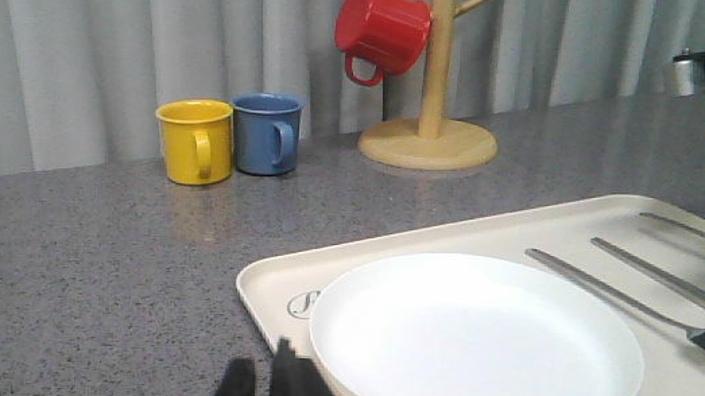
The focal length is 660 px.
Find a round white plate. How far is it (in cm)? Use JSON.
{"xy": [476, 354], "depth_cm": 39.4}
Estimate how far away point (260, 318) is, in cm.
43.4
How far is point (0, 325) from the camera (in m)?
0.439
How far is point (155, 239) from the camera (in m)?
0.553
